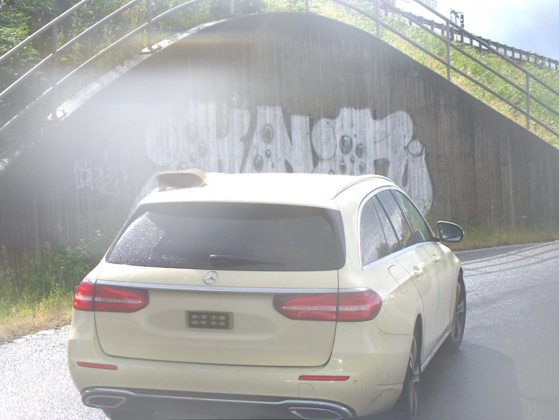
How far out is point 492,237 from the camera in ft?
64.6

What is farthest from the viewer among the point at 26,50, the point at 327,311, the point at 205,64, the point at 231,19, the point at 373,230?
the point at 231,19

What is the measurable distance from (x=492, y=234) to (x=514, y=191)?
86.6 inches

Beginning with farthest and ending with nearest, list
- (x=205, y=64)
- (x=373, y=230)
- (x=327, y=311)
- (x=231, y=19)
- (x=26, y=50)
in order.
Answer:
1. (x=231, y=19)
2. (x=205, y=64)
3. (x=26, y=50)
4. (x=373, y=230)
5. (x=327, y=311)

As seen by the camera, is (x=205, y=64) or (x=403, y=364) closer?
(x=403, y=364)

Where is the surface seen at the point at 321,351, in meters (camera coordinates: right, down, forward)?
(0.20, 0.68, 5.79)

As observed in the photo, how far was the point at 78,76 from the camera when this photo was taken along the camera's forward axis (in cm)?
1634

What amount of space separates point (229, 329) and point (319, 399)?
56 centimetres

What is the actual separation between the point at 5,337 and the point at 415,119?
460 inches

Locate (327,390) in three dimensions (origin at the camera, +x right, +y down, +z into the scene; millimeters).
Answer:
(229, 866, 5788)

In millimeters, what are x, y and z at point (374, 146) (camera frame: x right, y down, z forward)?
(1582, -1050, 19991)

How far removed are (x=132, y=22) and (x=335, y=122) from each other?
366 cm

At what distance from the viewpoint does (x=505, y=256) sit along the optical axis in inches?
682

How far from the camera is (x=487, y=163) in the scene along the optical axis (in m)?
21.9

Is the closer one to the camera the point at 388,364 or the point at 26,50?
the point at 388,364

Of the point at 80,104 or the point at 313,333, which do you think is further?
the point at 80,104

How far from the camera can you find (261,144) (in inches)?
703

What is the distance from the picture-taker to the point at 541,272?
1558cm

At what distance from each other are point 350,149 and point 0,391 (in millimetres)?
11914

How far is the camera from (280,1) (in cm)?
1918

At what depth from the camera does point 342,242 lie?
6088 mm

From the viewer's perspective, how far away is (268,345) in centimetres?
583

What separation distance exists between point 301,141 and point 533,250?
393 centimetres
